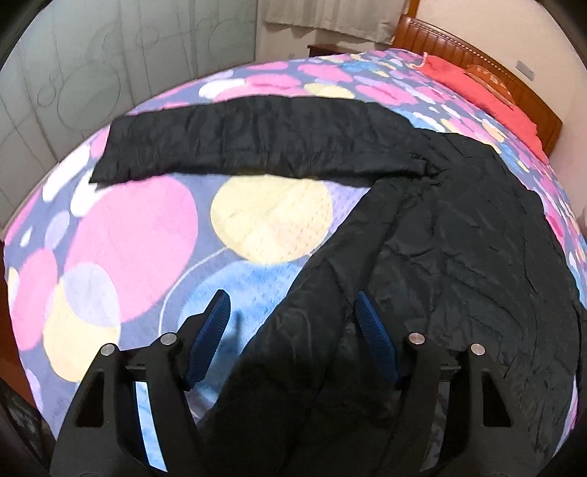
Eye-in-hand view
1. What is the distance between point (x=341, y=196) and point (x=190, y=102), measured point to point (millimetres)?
281 mm.
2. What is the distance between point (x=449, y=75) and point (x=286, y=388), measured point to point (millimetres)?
1468 mm.
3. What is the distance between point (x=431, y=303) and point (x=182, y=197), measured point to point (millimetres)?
211 mm.
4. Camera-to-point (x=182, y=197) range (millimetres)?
182 mm.
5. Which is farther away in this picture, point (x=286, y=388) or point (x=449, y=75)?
Point (x=449, y=75).
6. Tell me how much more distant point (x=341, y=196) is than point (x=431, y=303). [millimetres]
83 mm.
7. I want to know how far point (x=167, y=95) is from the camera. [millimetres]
298 mm.
